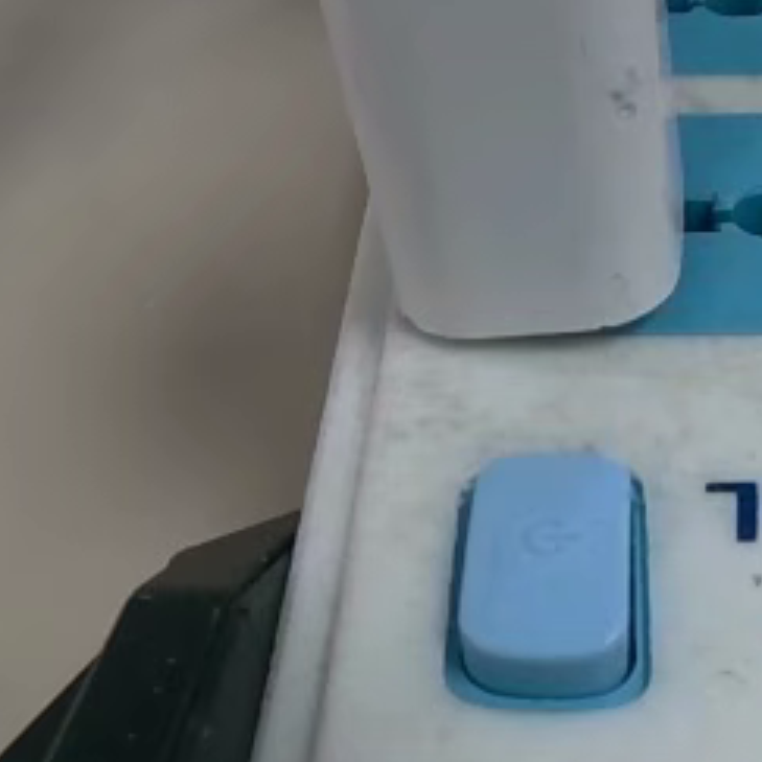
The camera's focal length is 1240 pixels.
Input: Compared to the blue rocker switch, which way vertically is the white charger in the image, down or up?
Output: up
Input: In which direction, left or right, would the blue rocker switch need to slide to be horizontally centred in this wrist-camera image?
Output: left
